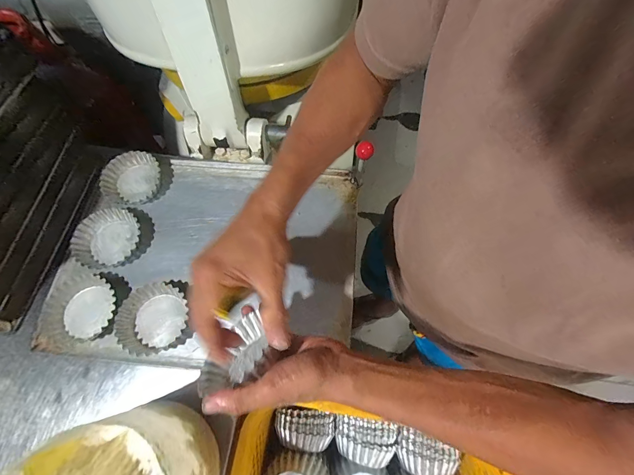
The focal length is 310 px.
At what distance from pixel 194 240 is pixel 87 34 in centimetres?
93.6

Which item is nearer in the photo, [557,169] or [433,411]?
[557,169]

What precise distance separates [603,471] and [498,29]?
0.31 m

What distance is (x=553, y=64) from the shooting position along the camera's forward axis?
0.16m

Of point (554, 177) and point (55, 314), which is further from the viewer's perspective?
point (55, 314)

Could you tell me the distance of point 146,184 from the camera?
54.3 centimetres

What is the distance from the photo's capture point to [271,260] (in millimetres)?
261

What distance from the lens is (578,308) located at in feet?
0.63

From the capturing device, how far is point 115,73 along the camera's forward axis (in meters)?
1.10

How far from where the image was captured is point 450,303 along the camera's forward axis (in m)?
0.34

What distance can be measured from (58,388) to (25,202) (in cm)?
29.1

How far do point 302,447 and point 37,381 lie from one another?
1.315 ft

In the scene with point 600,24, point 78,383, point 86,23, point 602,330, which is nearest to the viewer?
point 600,24

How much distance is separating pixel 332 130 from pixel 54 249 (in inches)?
20.46

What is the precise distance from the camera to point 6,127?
0.43 m

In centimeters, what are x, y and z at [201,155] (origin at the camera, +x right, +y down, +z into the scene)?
(-21.9, -15.4, 57.7)

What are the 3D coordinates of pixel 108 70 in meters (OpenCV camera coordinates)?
(-0.740, -0.593, 1.083)

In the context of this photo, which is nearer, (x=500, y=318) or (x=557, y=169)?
(x=557, y=169)

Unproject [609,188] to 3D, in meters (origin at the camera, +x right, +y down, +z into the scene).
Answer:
(0.152, -0.026, 0.159)

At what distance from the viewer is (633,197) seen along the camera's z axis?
0.492ft

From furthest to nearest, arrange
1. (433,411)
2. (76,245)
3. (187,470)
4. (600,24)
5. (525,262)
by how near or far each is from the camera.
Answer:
(76,245)
(187,470)
(433,411)
(525,262)
(600,24)

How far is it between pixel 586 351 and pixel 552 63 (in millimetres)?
179

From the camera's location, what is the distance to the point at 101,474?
37.3 cm
